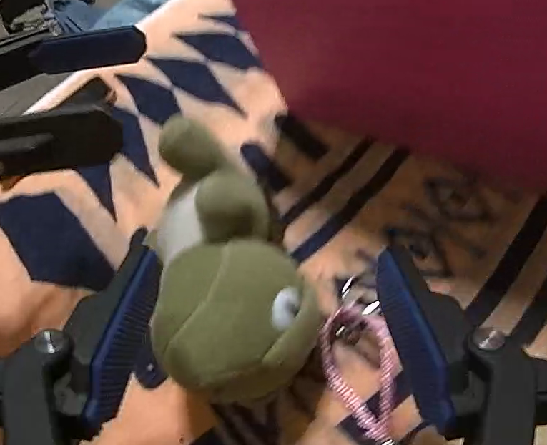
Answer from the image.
(1) How far away from the viewer does point [75, 251] sit? I need it in centimetres.
Solution: Roughly 27.6cm
(2) How far away from the viewer does point [323, 204] sit? I need it in centimetres.
Solution: Roughly 22.6cm
(3) How far away from the viewer does point [333, 211] sit? I need it in centimetres.
Solution: Roughly 22.1cm
